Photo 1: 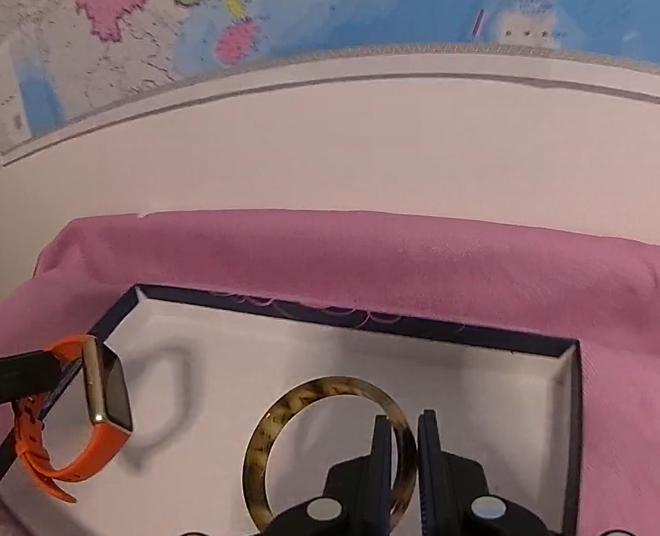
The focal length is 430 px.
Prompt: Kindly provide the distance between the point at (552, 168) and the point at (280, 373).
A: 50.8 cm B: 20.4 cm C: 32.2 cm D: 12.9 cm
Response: B

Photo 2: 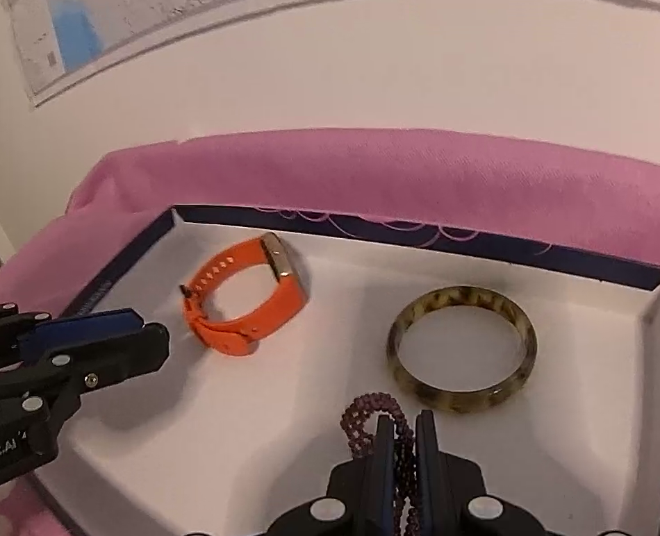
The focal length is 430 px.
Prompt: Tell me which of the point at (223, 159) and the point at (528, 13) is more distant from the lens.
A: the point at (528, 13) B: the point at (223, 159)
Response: B

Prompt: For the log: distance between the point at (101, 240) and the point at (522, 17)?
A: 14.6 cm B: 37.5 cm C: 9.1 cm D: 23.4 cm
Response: B

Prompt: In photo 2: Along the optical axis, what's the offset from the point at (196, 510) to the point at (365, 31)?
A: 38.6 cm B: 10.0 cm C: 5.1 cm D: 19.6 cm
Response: B

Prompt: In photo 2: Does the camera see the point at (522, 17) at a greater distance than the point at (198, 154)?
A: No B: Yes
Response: A

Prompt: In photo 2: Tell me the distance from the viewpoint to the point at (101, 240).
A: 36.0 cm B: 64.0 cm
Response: A

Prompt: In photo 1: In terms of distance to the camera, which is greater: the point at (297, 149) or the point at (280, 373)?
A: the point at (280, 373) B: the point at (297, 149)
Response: B

